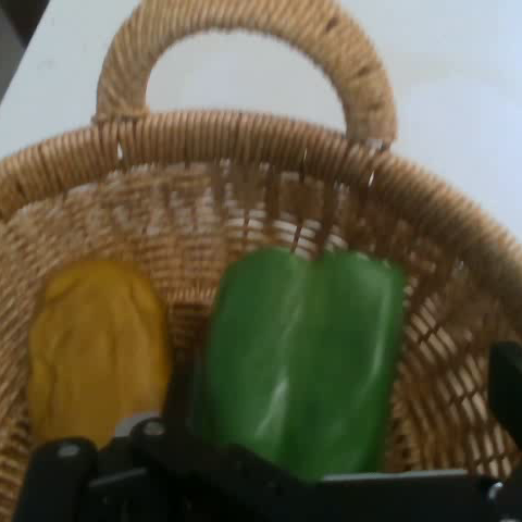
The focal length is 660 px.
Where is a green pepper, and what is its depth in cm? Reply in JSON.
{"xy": [296, 367], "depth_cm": 21.5}
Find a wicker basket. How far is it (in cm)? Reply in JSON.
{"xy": [177, 193], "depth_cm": 27.7}
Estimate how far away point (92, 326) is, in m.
0.230
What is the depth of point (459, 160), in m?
0.311
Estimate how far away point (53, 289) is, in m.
0.244
